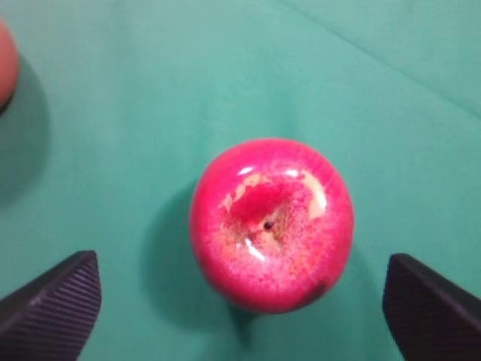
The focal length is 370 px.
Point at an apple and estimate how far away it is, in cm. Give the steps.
Location: (271, 222)
Endpoints: (271, 138), (271, 313)
Size in the image = 313 - 138 = 175 px
Physical size ≈ 7.3 cm
Depth = focal length · physical size / size in the image = 370 · 7.3 / 175 = 15.4 cm
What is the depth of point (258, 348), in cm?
21.0
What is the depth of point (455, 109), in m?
0.220
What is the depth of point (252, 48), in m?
0.224
